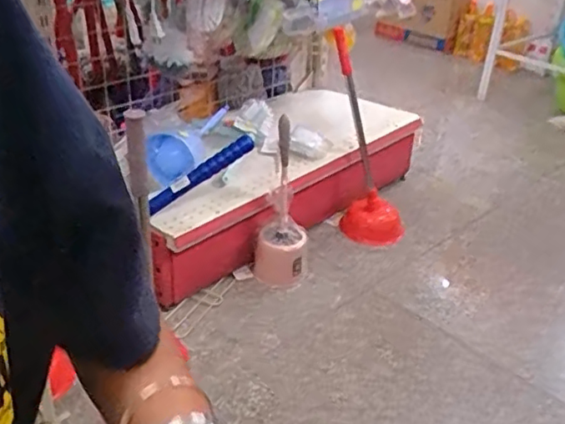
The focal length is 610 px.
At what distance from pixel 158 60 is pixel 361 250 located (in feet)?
2.044

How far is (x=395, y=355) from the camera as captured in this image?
1139mm

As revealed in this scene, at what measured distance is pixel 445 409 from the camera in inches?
40.91

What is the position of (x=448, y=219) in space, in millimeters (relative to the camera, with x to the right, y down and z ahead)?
(448, 21, 1633)

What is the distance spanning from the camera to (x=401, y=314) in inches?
48.33

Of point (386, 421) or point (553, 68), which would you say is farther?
point (553, 68)

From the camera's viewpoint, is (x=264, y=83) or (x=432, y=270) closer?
(x=432, y=270)

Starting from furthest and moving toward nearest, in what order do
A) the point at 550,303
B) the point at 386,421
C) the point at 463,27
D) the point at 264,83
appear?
the point at 463,27 > the point at 264,83 > the point at 550,303 > the point at 386,421

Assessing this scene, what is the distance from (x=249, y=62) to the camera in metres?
1.645

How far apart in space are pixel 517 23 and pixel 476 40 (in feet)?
0.566

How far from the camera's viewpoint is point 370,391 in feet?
3.461

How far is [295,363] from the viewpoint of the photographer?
1095mm

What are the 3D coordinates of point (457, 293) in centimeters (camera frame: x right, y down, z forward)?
(37.9, 17.6, 131.1)

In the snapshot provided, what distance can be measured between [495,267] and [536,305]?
15.7 centimetres

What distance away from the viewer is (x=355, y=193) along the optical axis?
4.949ft

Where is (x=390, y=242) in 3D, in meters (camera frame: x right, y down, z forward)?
(0.250, 0.071, 1.408)

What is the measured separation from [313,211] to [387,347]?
51.6cm

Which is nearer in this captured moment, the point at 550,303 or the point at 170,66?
the point at 170,66

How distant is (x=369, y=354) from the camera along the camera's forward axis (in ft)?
3.736

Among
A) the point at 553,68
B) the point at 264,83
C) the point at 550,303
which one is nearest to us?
the point at 550,303

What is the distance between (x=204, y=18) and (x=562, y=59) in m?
1.580

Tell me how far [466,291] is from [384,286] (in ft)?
0.600

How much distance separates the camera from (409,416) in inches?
40.13
